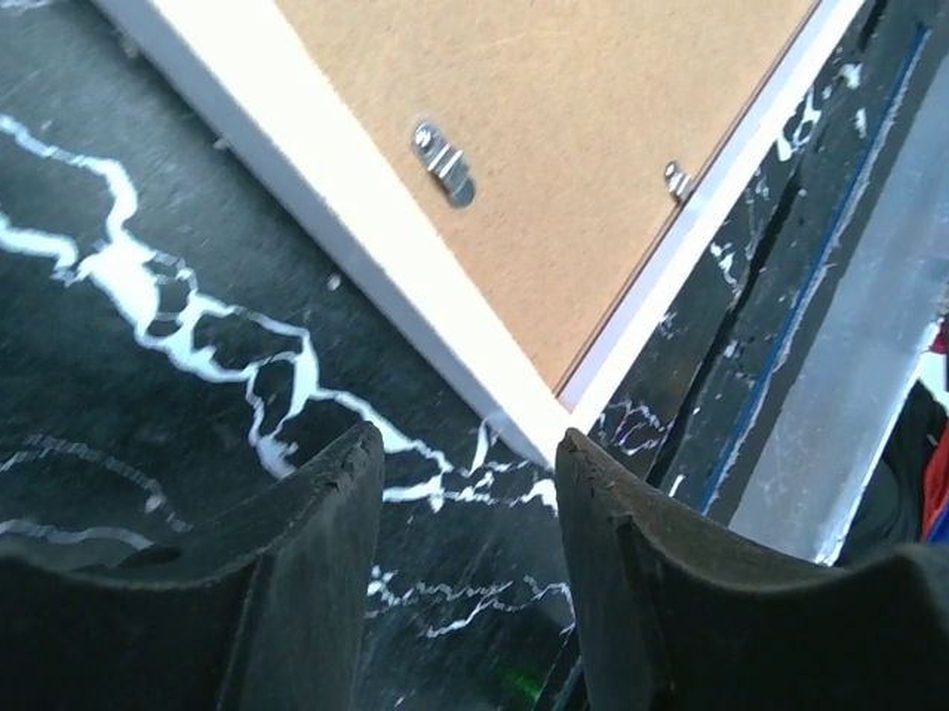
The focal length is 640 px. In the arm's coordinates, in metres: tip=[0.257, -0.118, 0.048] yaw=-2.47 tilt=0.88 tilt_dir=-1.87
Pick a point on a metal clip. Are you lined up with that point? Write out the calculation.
Metal clip: pixel (442, 156)
Where the gripper would land, going straight down: (381, 392)
Error right in the image ≈ 0.014 m
Error up in the image ≈ 0.060 m
Image right, in the arm's axes = (cos(yaw), sin(yaw)) = (cos(-2.47), sin(-2.47)) = (-0.783, -0.622)
Image up, in the arm's axes = (-sin(yaw), cos(yaw)) = (0.622, -0.783)
Move = error right * image right + error up * image up = 0.014 * (-0.783, -0.622) + 0.060 * (0.622, -0.783) = (0.026, -0.056) m
Goal = tip + move = (0.257, -0.118) + (0.026, -0.056) = (0.283, -0.174) m
Length of the move = sqrt(0.026^2 + (-0.056)^2) = 0.062 m
Lined up (within 0.02 m)? 0.062 >= 0.02, so no
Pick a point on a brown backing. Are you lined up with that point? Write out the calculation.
Brown backing: pixel (582, 92)
Where the gripper would land, going straight down: (381, 392)
Error right in the image ≈ 0.065 m
Error up in the image ≈ 0.072 m
Image right, in the arm's axes = (cos(yaw), sin(yaw)) = (cos(-2.47), sin(-2.47)) = (-0.783, -0.622)
Image up, in the arm's axes = (-sin(yaw), cos(yaw)) = (0.622, -0.783)
Move = error right * image right + error up * image up = 0.065 * (-0.783, -0.622) + 0.072 * (0.622, -0.783) = (-0.006, -0.097) m
Goal = tip + move = (0.257, -0.118) + (-0.006, -0.097) = (0.251, -0.215) m
Length of the move = sqrt((-0.006)^2 + (-0.097)^2) = 0.097 m
Lined up (within 0.02 m)? 0.097 >= 0.02, so no
